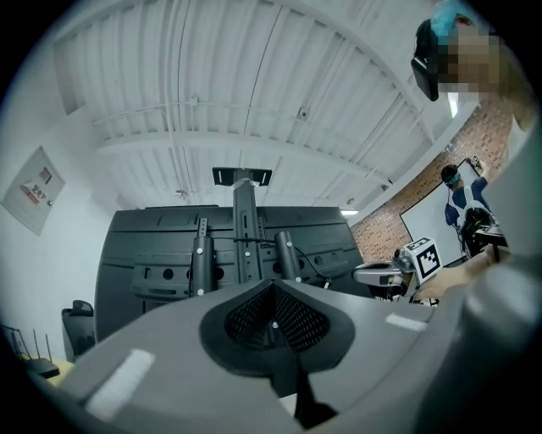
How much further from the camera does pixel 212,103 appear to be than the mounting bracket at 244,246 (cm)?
About 64.0 cm.
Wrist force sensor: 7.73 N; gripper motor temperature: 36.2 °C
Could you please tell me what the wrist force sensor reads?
7.73 N
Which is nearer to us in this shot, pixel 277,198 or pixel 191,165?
Pixel 191,165.
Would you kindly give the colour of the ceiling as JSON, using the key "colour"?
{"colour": "white"}
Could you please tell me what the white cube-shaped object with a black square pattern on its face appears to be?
A fiducial marker cube
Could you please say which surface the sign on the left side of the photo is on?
On the white wall
